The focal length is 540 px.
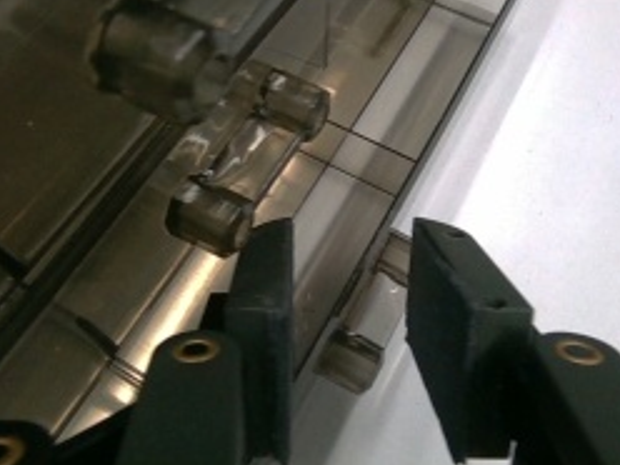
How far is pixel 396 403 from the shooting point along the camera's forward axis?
126 mm

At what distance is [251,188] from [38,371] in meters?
0.04

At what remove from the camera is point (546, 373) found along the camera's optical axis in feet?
0.21

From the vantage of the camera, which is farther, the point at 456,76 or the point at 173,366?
the point at 456,76

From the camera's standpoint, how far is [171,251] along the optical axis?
8.7 cm

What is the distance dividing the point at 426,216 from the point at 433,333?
0.220 feet

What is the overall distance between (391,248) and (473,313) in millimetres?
43

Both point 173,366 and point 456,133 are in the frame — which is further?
point 456,133

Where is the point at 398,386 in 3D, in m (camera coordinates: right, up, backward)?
(0.021, -0.036, -0.127)

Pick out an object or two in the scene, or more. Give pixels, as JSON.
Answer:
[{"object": "small clear drawer handle", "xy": [356, 351]}]

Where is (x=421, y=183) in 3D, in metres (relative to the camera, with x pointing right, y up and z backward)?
(0.031, 0.014, -0.152)

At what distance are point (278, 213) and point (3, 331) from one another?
0.09 meters

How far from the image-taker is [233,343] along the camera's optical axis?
0.07 m

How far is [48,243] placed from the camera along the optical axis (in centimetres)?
6.1

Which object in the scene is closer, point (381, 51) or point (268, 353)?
point (268, 353)

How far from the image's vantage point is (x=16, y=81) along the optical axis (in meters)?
0.05

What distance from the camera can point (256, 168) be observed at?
88 mm

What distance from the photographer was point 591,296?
139 millimetres
